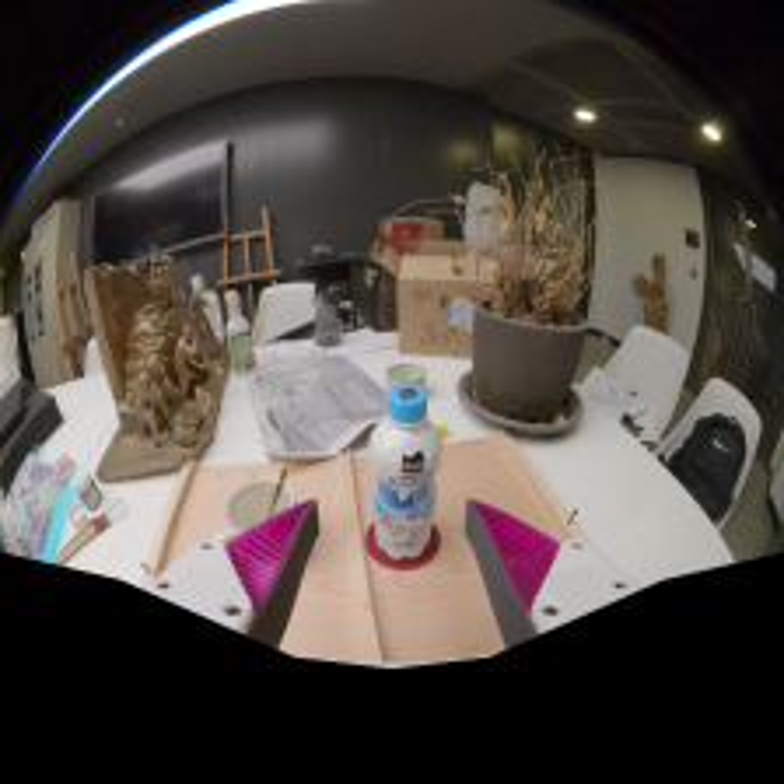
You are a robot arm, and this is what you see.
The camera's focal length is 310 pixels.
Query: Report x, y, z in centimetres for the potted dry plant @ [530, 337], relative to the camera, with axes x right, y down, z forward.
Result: (22.0, -8.5, 45.5)
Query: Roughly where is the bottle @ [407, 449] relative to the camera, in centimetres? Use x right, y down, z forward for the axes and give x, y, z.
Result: (1.1, 4.6, 23.5)
